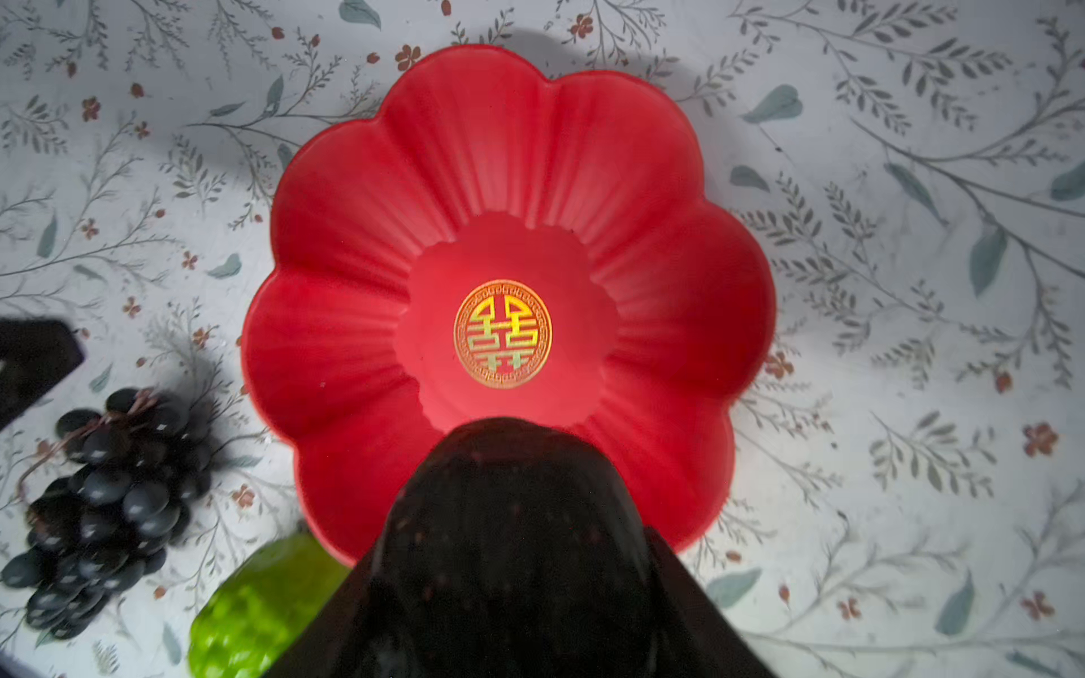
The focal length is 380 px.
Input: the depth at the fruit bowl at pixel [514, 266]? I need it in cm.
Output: Around 23 cm.
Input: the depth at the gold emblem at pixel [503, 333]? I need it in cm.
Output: Around 23 cm.
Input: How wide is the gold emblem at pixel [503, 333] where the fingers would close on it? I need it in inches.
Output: 2 in, roughly.
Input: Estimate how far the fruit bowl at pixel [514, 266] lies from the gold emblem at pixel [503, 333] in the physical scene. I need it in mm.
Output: About 38 mm apart.
